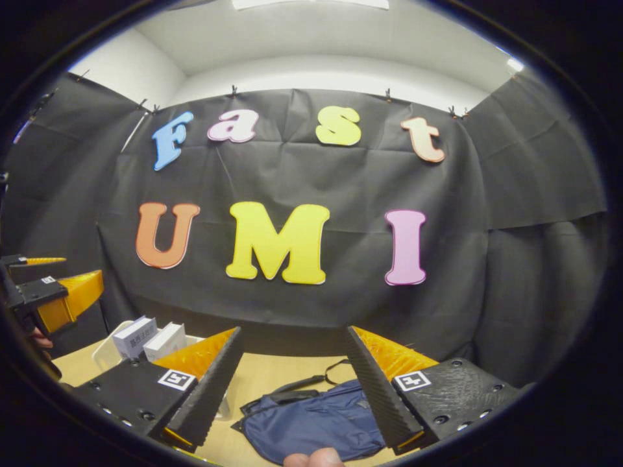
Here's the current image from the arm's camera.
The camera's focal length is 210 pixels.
**Question:** How much distance separates the camera from point 175,333? Answer in cm. No need to be exact.
**Answer:** 36cm

**Question:** Compute the norm of the vector from point 307,139 to point 175,333. Answer in cm. No need to be exact.
**Answer:** 86cm

**Question:** What's the distance to point 300,221 from the camera position? Answer in cm. No need to be exact.
**Answer:** 74cm

**Question:** Give an estimate of the distance between point 406,150 and point 244,102. Answer in cm. No need to be exact.
**Answer:** 76cm

**Question:** How far into the scene is point 332,229, counting from the camera? Answer in cm. No need to be exact.
**Answer:** 74cm

**Question:** Work out how far point 408,218 is from the camera's viewpoint. Answer in cm. No need to be exact.
**Answer:** 73cm

**Question:** distance from camera to point 244,102? Answer in cm. No need to be exact.
**Answer:** 81cm

